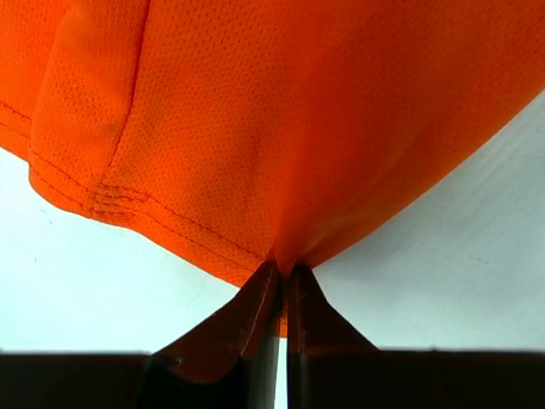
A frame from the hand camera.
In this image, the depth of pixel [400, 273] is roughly 14.2 cm.
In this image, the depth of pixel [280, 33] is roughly 10.4 cm.
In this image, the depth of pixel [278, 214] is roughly 13.2 cm.
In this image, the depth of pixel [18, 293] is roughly 21.9 cm.
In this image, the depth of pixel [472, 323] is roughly 14.6 cm.
